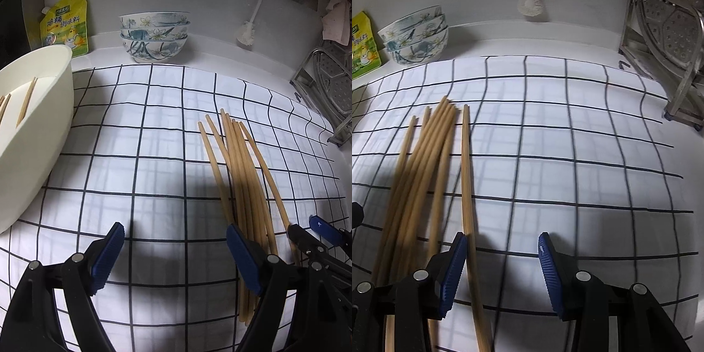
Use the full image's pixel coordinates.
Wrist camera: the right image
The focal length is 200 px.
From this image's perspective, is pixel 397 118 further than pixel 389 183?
Yes

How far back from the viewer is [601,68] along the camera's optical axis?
0.645 feet

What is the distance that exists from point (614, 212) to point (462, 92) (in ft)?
0.691

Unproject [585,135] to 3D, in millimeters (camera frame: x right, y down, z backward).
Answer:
(56, -39, -180)

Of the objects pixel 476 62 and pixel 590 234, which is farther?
pixel 476 62

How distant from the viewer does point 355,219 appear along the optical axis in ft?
0.320

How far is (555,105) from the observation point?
203 mm

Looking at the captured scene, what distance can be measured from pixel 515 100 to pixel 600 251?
17.3 centimetres

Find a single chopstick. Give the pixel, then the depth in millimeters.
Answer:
(466, 183), 148 millimeters

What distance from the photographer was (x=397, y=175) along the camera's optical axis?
0.150 metres

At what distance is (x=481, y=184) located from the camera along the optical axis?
151 millimetres

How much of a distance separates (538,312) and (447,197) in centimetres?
10.9

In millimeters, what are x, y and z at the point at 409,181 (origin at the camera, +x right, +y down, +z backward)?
(-101, 3, -147)

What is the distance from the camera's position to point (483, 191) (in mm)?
148

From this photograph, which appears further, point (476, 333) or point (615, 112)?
point (615, 112)

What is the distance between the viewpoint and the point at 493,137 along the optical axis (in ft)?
0.583

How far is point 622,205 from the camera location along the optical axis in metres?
0.143

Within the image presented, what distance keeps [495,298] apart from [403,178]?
12.7 cm
